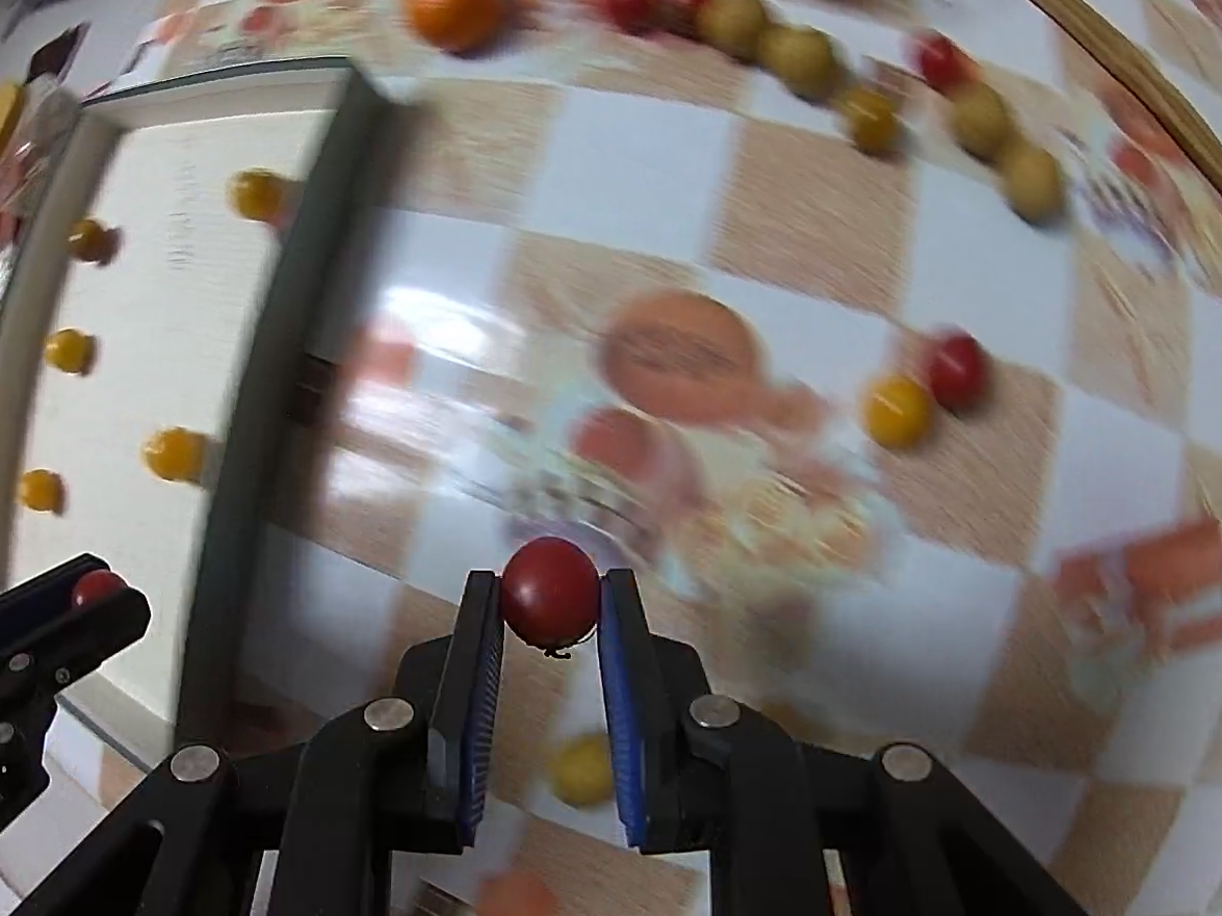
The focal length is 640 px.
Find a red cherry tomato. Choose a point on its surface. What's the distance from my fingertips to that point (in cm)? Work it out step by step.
Where the fingertips would meet: at (551, 607), depth ~ 12.9 cm
Red cherry tomato: at (552, 592), depth ~ 11.3 cm
Ahead = object depth - fingertip depth = 11.3 - 12.9 = -1.6 cm
Right of the fingertips ~ 0.0 cm
Down from the fingertips ~ -0.7 cm
Distance = sqrt(ahead**2 + right**2 + down**2) = sqrt((-1.6)**2 + 0.0**2 + (-0.7)**2) = 1.7 cm
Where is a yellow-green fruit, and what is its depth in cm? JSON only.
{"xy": [581, 765], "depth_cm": 16.7}
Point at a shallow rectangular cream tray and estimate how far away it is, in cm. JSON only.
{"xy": [200, 310], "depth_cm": 24.3}
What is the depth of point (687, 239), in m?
0.201
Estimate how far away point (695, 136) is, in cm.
20.5
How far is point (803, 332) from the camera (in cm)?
18.8
